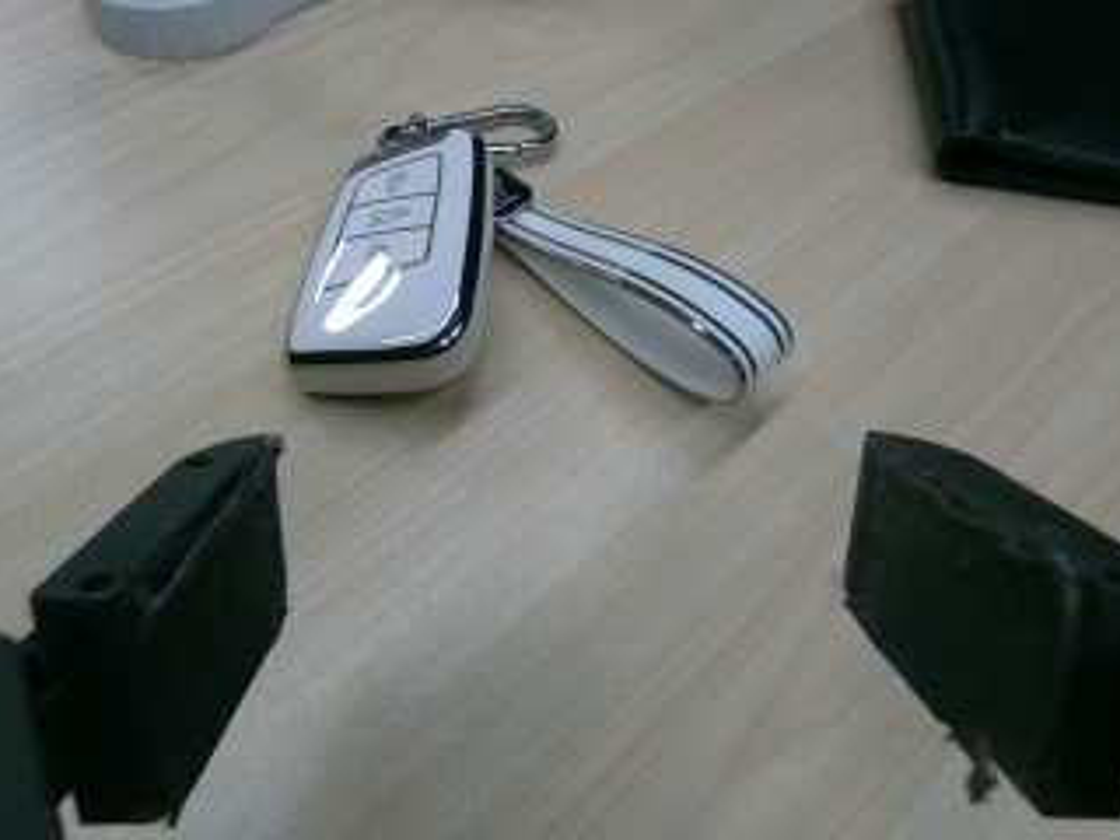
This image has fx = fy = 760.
What gripper opening do I need for the key fob (inches)? 1.4 in wide.
Estimate the camera's range to the key fob. Answer in inches. I'd say 5.9 in.
What distance is there between the wallet at (1083, 92) and the silver carabiner clip at (495, 117) (inches)? About 6.7 in.
